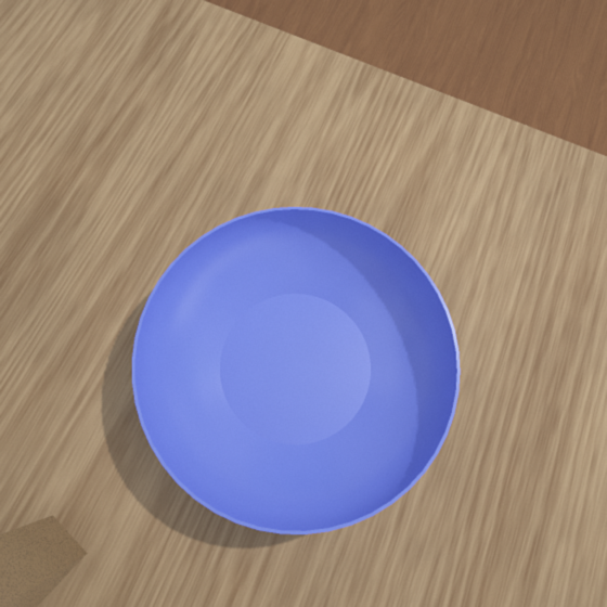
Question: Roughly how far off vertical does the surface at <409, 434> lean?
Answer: ~44 deg

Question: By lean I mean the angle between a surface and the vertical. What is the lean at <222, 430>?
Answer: ~61 deg

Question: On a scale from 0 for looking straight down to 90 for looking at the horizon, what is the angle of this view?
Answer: ~16 deg

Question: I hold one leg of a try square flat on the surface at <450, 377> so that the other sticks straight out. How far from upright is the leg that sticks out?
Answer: ~78 deg

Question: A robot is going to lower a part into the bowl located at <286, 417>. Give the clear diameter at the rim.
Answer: ~0.174 meters

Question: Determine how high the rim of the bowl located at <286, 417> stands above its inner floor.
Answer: ~0.042 meters

